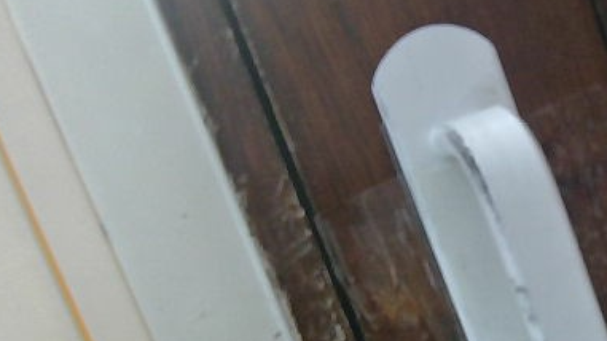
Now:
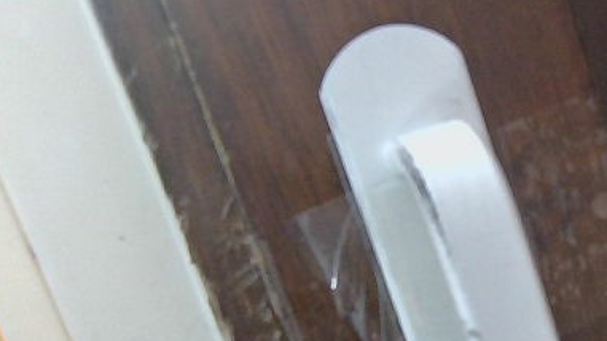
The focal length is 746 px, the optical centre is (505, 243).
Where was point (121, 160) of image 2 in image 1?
[184, 143]
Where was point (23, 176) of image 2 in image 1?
[95, 159]
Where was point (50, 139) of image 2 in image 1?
[119, 125]
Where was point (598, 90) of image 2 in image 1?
out of view
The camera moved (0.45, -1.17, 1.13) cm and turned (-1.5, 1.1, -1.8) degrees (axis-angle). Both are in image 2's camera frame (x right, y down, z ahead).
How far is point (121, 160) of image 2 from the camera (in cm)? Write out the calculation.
Same point in image 1: (184, 143)
Lens distortion: small
With the camera's turn undone = (184, 143) rotated by (1.5, -1.1, 1.8) degrees = (169, 112)
Disparity in x = 169 - 121 = 48 px
Pixels from centre = 169 - 505 = -336 px
Depth = (focal length * move right - pixels from centre * move ahead) / disparity = (746 * 0.45 - (-336) * 1.13) / 48 = (335.7 - (-379.68)) / 48 = 715.38 / 48 = 14.9 cm
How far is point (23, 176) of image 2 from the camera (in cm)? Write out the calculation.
Same point in image 1: (95, 159)
Lens distortion: small
With the camera's turn undone = (95, 159) rotated by (1.5, -1.1, 1.8) degrees = (78, 125)
Disparity in x = 78 - 23 = 55 px
Pixels from centre = 78 - 505 = -427 px
Depth = (focal length * move right - pixels from centre * move ahead) / disparity = (746 * 0.45 - (-427) * 1.13) / 55 = (335.7 - (-482.51)) / 55 = 818.21 / 55 = 14.9 cm
